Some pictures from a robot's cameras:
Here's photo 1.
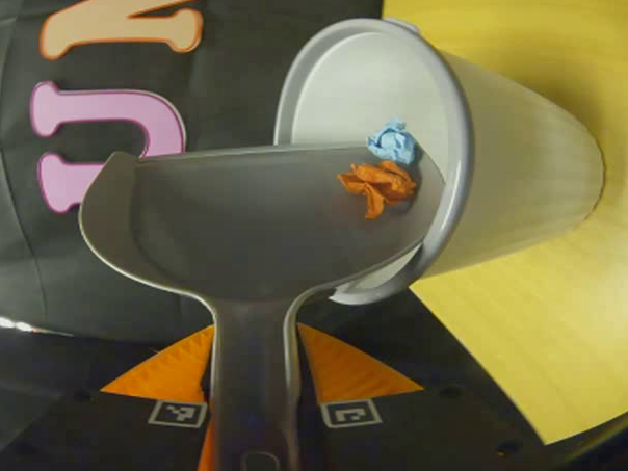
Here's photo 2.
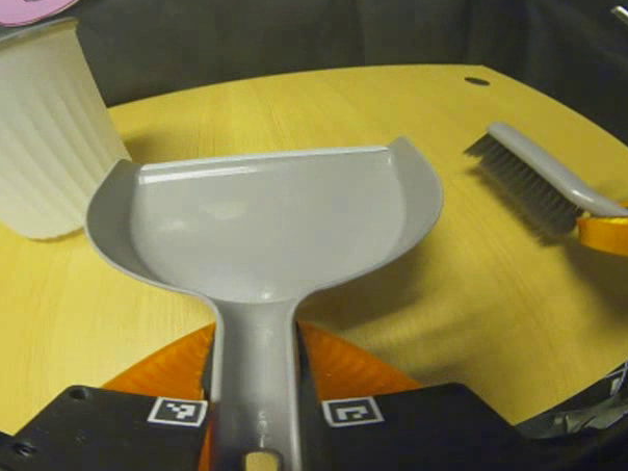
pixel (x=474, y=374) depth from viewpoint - 14.4 cm
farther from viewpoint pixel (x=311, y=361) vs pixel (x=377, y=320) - Pixel (x=377, y=320)
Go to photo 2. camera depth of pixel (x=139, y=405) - 6.4 cm
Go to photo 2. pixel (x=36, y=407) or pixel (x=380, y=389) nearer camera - Pixel (x=380, y=389)
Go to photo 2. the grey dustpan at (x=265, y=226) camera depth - 18.4 cm
